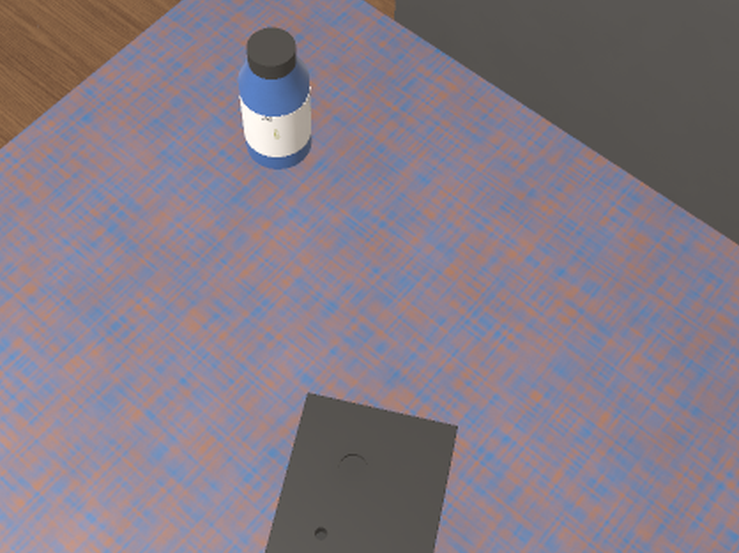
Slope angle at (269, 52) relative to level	0°
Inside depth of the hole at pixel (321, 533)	0.010 meters
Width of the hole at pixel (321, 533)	0.007 meters
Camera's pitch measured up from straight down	28°
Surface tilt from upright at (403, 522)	90°
